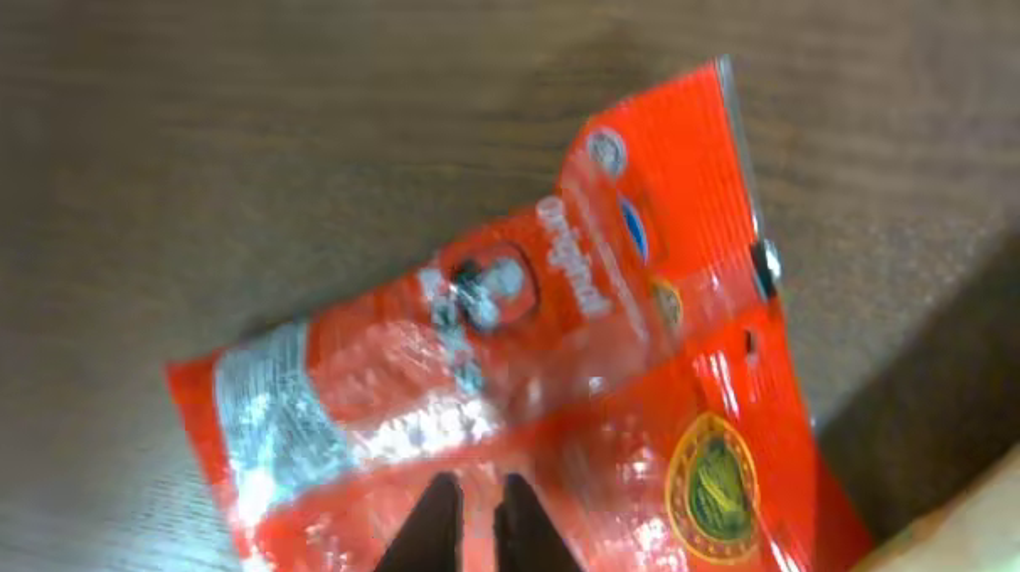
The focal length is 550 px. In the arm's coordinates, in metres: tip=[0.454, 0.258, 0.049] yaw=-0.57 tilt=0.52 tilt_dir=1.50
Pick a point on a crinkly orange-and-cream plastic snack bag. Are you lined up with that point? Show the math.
Crinkly orange-and-cream plastic snack bag: pixel (566, 359)
Where the gripper would land: (505, 465)
Offset right in the image ≈ 0.014 m
Offset up in the image ≈ 0.023 m
Image right, in the arm's axes = (cos(yaw), sin(yaw)) = (cos(-0.57), sin(-0.57)) = (0.842, -0.540)
Image up, in the arm's axes = (-sin(yaw), cos(yaw)) = (0.540, 0.842)
Move = offset right × image right + offset up × image up = 0.014 × (0.842, -0.540) + 0.023 × (0.540, 0.842) = (0.024, 0.012) m
New position = tip + move = (0.454, 0.258) + (0.024, 0.012) = (0.478, 0.270) m
Distance to move = √(0.024² + 0.012²) = 0.027 m
Lined up (within 0.02 m)? 0.027 ≥ 0.02, so no
